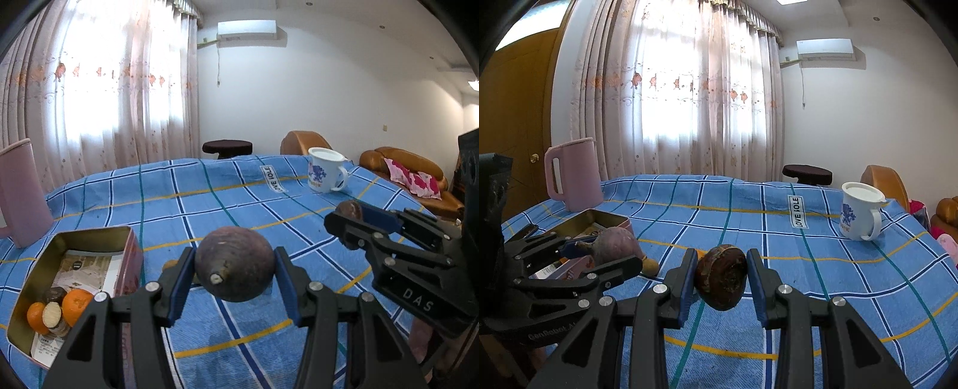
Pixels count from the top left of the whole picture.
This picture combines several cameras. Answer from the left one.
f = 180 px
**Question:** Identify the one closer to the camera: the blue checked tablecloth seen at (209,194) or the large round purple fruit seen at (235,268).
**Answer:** large round purple fruit

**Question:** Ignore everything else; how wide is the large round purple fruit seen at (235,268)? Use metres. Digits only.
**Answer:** 0.048

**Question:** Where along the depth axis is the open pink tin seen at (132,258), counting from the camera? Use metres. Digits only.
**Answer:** 0.179

